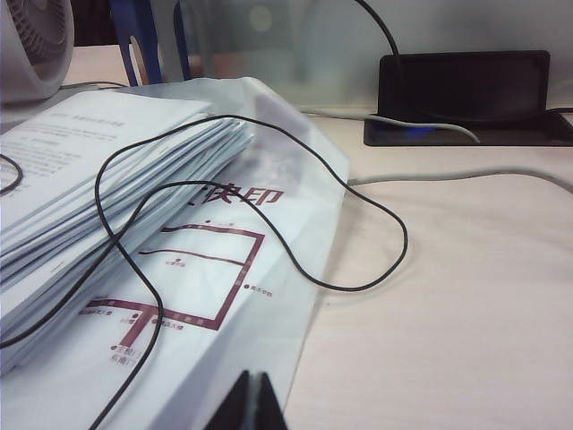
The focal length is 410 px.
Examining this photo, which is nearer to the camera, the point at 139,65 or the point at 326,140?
the point at 326,140

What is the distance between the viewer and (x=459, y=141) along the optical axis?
0.510 m

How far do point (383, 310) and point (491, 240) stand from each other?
12.7cm

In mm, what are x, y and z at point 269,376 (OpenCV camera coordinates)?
(-15, 98, 249)

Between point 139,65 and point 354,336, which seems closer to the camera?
point 354,336

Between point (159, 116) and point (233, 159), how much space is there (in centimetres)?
8.3

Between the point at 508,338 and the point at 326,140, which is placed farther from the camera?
the point at 326,140

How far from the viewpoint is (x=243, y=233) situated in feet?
1.077

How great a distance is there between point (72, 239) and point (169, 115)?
0.609 ft

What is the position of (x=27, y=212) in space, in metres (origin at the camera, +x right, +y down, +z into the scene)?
(-0.176, -0.002, 0.270)

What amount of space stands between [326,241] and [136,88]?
34.3 centimetres

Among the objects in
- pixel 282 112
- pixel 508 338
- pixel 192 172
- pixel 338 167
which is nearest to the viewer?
pixel 508 338

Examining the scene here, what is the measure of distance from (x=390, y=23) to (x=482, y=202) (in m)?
0.314

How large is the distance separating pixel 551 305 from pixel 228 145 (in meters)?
0.298

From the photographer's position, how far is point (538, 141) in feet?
1.626

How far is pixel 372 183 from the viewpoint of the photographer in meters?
0.444

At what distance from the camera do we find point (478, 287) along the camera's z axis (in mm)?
303

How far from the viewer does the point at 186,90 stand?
0.485 meters

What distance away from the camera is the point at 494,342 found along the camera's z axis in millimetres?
262

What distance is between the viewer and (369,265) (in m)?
0.331

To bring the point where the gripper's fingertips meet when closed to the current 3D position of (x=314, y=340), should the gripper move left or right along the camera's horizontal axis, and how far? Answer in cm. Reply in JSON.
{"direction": "right", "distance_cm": 2.3}

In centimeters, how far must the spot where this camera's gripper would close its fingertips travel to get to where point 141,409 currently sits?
15.4

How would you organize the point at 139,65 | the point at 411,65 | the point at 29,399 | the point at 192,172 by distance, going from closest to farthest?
1. the point at 29,399
2. the point at 192,172
3. the point at 139,65
4. the point at 411,65

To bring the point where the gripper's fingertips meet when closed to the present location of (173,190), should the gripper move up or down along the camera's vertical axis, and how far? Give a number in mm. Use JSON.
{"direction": "up", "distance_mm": 59}

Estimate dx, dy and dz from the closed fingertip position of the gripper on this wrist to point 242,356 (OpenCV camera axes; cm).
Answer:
(-2.3, 4.9, 15.6)

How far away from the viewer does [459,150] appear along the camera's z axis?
0.494m

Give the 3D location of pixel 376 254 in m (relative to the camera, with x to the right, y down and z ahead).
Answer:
(0.069, 0.033, 0.342)
